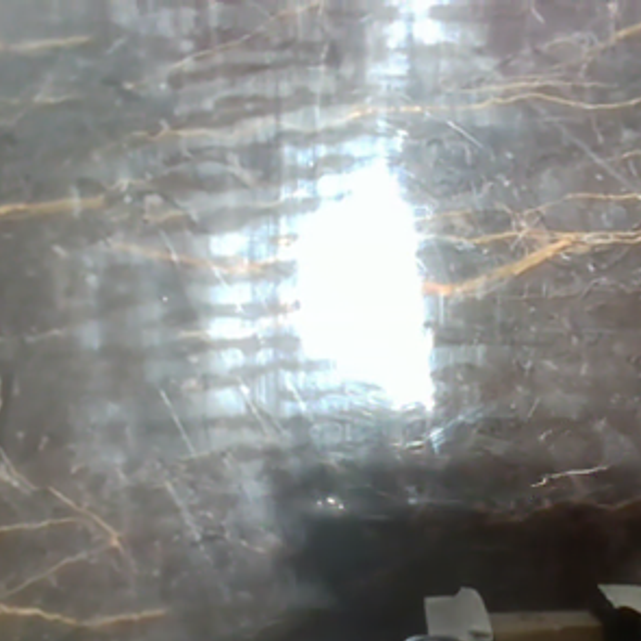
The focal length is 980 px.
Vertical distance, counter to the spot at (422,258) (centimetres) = 0.0
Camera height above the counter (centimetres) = 25.3
